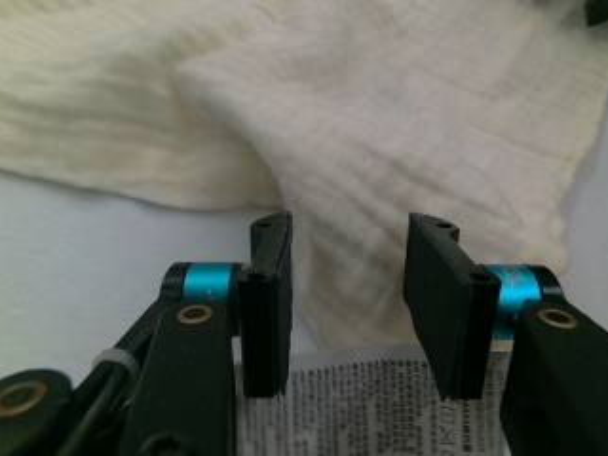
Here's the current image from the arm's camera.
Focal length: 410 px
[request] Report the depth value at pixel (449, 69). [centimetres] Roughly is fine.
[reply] The depth is 19 centimetres.
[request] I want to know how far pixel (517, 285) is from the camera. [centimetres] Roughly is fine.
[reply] It's 8 centimetres away.
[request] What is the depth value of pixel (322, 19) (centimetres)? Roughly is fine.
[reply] It's roughly 18 centimetres from the lens.
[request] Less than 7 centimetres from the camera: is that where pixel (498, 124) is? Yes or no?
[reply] no
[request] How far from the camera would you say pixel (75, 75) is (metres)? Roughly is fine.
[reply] It's roughly 0.16 metres from the lens.
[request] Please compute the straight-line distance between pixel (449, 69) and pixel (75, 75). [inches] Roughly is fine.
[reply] ~6 inches
